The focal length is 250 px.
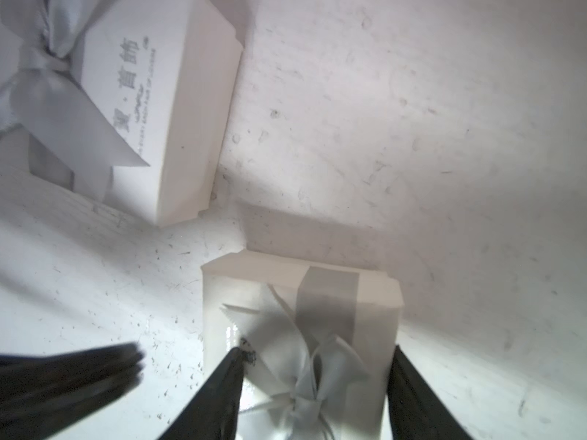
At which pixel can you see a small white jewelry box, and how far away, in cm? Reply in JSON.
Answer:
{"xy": [253, 300], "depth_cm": 9.0}

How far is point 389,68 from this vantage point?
95 millimetres

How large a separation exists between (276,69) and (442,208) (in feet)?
0.293

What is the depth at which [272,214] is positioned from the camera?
11.9 cm

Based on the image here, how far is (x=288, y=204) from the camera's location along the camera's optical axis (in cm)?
11.6

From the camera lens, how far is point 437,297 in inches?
4.19

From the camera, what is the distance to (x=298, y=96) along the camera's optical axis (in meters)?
0.105

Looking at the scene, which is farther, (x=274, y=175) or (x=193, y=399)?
(x=274, y=175)

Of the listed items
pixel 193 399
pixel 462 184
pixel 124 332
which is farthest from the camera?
pixel 124 332

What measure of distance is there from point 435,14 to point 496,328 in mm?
123

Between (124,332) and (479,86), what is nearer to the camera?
(479,86)

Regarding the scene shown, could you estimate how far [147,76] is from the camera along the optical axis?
0.278ft

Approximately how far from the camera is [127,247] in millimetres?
145

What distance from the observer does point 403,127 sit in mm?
97

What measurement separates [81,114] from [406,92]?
4.66 inches

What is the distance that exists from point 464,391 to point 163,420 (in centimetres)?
17.4

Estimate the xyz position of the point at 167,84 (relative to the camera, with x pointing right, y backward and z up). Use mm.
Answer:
(-41, -84, 41)

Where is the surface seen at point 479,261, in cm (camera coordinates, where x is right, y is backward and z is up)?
(7.9, -9.9, -1.7)
